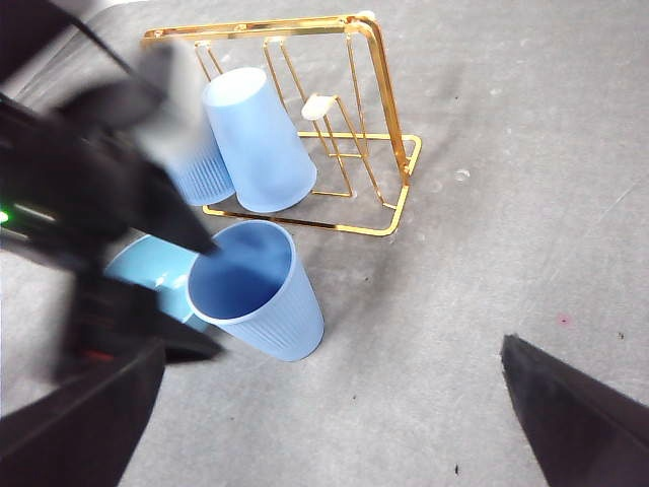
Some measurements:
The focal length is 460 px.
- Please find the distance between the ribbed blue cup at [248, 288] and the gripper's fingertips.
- 256 mm
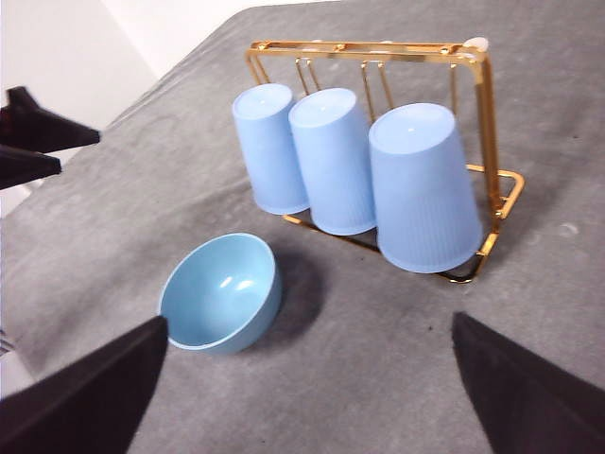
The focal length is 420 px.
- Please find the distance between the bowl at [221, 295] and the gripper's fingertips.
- 330 mm
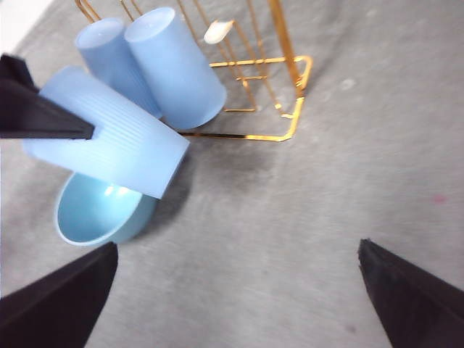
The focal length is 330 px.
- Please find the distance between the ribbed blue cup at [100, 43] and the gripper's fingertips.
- 308 mm
